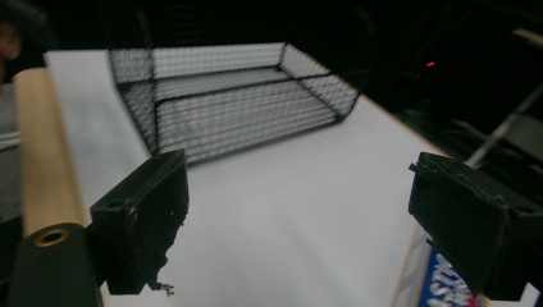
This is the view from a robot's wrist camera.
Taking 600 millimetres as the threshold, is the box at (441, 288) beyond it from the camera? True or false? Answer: false
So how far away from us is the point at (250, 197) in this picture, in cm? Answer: 32.0 centimetres
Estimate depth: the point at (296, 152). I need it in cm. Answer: 39.5 centimetres
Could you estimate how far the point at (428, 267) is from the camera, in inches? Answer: 9.3 inches
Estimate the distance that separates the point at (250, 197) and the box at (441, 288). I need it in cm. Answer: 19.7 centimetres
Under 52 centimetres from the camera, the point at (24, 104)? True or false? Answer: true
